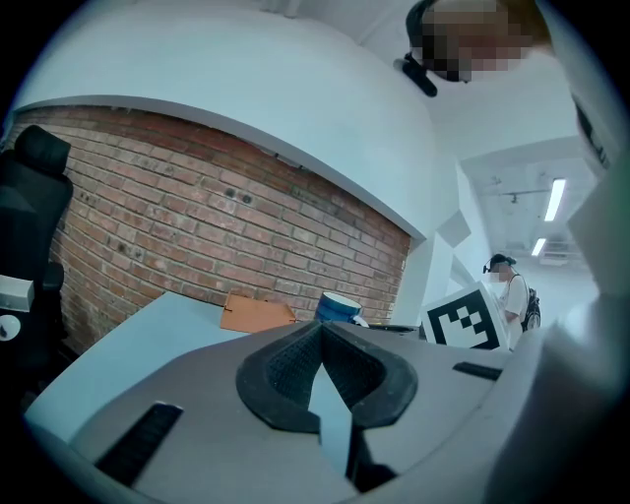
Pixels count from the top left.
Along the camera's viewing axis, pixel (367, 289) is 81.9 cm out.
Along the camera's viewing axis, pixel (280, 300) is 60.9 cm out.
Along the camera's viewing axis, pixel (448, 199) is 77.7 cm out.
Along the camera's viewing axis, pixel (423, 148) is 88.3 cm out.
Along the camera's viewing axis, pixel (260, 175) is 55.7 cm out.
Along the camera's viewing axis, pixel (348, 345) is 7.7 cm out.
